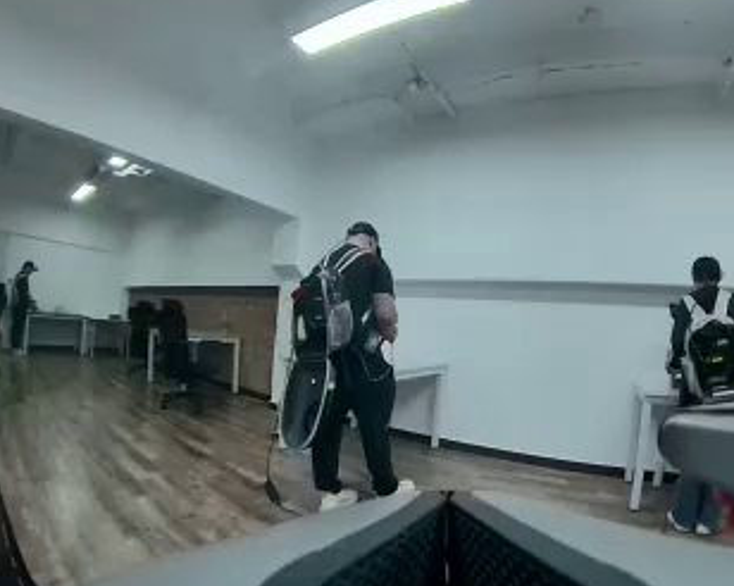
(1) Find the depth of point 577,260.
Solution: about 2.48 meters
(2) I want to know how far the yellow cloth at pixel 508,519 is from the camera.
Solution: not in the image
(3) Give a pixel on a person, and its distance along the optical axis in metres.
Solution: 346,368, 1.80 meters
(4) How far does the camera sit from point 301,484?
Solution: about 2.16 meters
